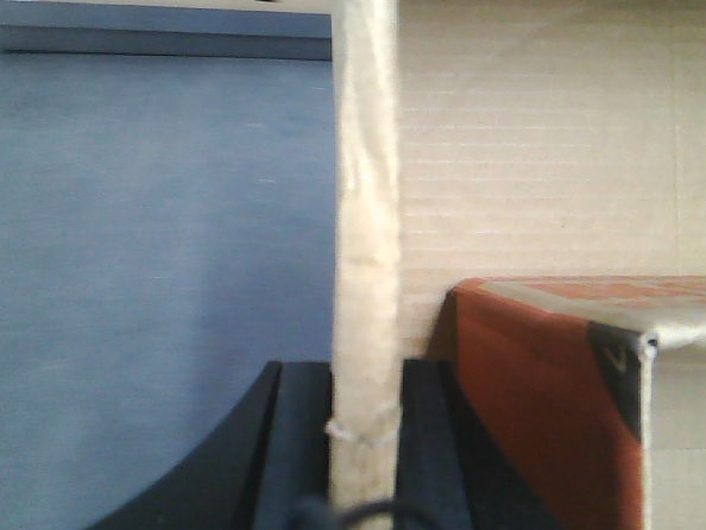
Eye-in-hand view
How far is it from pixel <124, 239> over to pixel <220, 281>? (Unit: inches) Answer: 4.5 inches.
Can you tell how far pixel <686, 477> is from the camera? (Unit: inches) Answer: 9.6 inches.
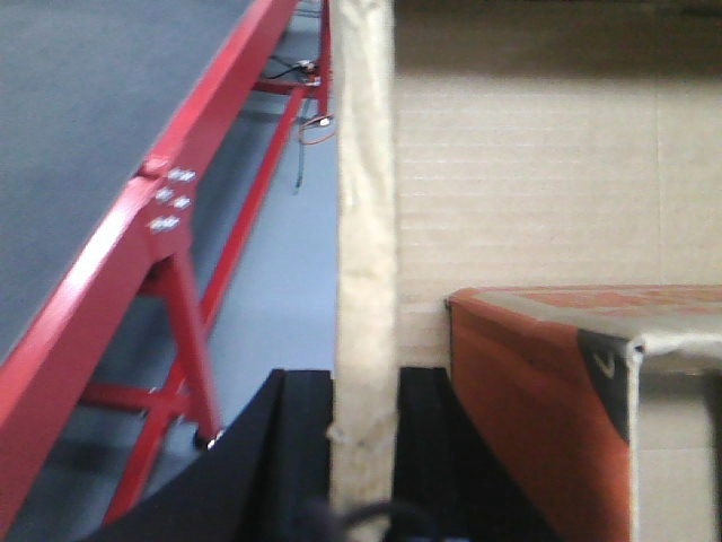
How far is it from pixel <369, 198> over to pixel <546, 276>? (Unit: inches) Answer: 6.9 inches.
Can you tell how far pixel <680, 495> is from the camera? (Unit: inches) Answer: 9.8 inches.
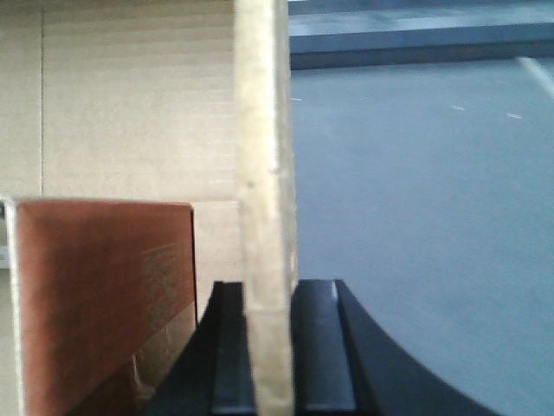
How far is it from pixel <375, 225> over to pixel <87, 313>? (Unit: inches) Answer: 20.1 inches.
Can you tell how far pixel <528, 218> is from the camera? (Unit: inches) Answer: 23.0 inches.
